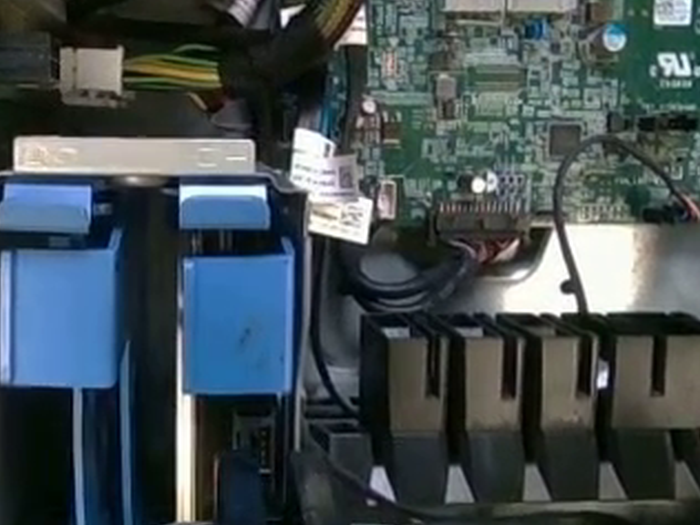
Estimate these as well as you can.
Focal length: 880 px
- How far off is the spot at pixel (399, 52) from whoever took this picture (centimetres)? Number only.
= 30.1
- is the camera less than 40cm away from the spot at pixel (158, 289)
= Yes
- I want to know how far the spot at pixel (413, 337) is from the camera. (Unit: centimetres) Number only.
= 24.0
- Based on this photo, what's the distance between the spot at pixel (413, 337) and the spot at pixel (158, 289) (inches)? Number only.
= 3.1
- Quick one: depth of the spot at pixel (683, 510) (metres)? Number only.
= 0.254
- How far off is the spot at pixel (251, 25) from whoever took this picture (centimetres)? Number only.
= 29.5
